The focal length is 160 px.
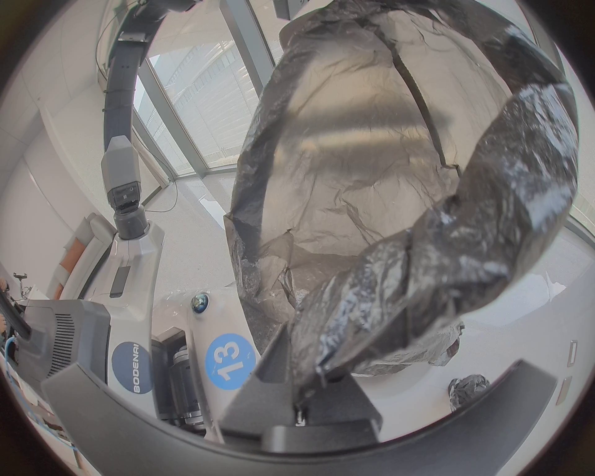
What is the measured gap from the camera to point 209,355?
0.735ft

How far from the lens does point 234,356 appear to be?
221 millimetres

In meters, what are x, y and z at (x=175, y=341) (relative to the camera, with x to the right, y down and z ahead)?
(-0.312, 0.265, 0.305)

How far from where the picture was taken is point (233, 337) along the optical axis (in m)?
0.247

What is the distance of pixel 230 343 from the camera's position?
239mm

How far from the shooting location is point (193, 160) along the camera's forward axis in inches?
60.40

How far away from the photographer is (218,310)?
28.7cm

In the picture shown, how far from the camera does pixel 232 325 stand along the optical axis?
264 millimetres

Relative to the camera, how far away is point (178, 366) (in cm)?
26.7

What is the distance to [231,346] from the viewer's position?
0.234m
